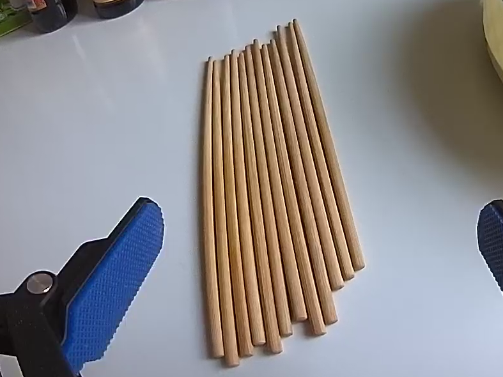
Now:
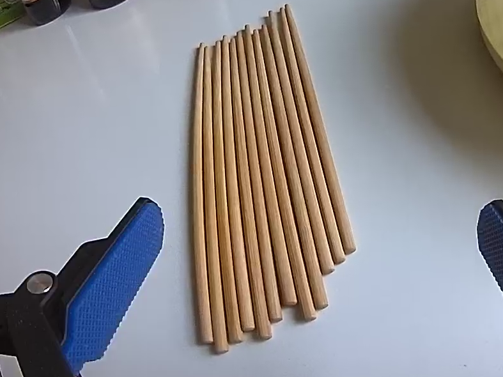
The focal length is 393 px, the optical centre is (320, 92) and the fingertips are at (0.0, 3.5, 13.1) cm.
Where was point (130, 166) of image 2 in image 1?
[134, 174]
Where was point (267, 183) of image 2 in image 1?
[277, 200]
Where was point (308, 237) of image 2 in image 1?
[317, 253]
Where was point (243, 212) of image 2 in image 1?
[253, 228]
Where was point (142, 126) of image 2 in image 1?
[151, 139]
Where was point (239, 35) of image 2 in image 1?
[248, 49]
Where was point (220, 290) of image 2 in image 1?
[231, 305]
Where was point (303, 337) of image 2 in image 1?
[313, 352]
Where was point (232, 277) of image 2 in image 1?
[243, 292]
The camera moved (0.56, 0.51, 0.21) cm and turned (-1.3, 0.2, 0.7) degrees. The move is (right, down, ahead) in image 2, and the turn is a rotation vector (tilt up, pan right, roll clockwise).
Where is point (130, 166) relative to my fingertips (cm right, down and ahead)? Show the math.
In image 1: (134, 174)
Lens distortion: too large to triangulate
Depth by eye ≈ 23.8 cm
Right of the camera ≈ -12.8 cm
Down from the camera ≈ 5.0 cm
From the fingertips = (right, down, depth) - fingertips = (-12.8, 5.0, 23.8) - (0.0, 3.5, 13.1) = (-12.8, 1.5, 10.7) cm
If I closed now, would that point be between the fingertips? no
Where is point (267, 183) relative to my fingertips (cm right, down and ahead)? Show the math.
In image 1: (277, 200)
Lens distortion: small
Corrected for the turn = (277, 200) rotated by (1.3, -0.2, -0.7) degrees = (277, 191)
Parallax in x = 277 - 267 = 10 px
Pixels from centre = 277 - 320 = -43 px
Depth = (focal length · move right - pixels from centre · move ahead) / parallax = (393 · 0.56 - (-43) · 0.21) / 10 = (220.08 - (-9.03)) / 10 = 229.11 / 10 = 22.9 cm
Right of the camera ≈ -3.2 cm
Down from the camera ≈ 5.5 cm
From the fingertips = (right, down, depth) - fingertips = (-3.2, 5.5, 22.9) - (0.0, 3.5, 13.1) = (-3.2, 2.0, 9.8) cm
If I closed now, would that point be between the fingertips? no
